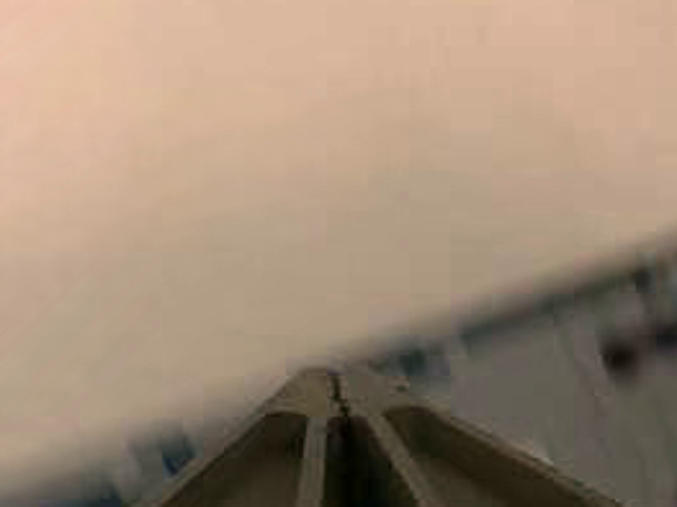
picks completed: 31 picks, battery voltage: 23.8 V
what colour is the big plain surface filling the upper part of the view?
It's a beige or tan colour.
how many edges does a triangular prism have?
9 edges
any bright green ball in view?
No, none visible.
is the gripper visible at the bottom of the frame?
Yes, the gripper fingers show at the bottom.
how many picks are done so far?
31 picks
Is point 317,451 nearer the camera than point 47,147 is?
yes
